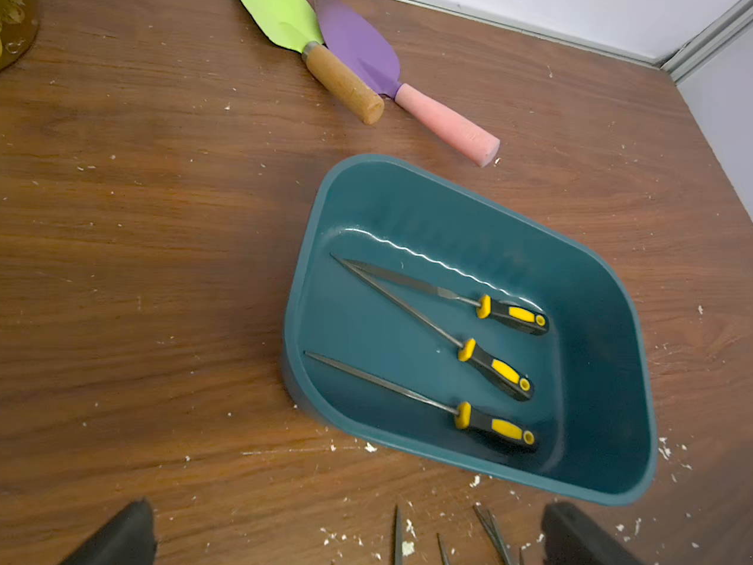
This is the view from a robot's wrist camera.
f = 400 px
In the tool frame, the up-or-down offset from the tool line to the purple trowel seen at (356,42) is 11 centimetres up.
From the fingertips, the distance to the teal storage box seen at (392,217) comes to 23 centimetres.
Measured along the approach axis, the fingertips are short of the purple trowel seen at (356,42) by 37 centimetres.
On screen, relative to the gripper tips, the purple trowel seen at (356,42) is higher.
